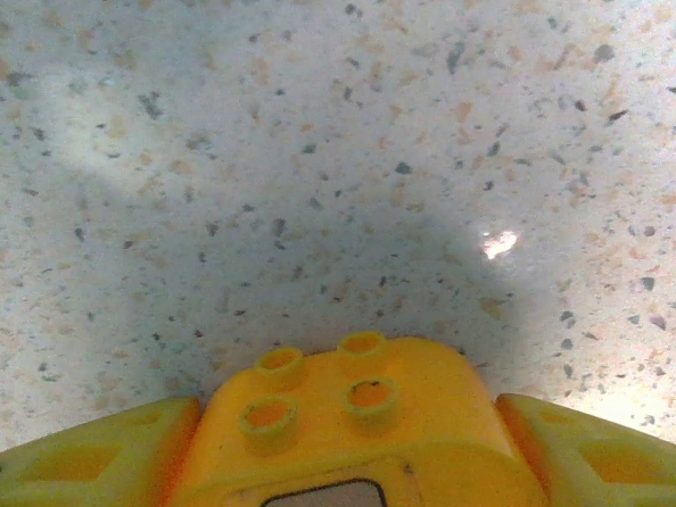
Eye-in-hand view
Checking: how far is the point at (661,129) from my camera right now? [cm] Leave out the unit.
8.3
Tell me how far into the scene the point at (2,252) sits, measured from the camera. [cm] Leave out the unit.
8.4
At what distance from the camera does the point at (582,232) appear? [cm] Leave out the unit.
8.8
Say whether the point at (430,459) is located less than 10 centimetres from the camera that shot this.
yes
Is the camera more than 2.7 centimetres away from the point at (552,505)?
yes
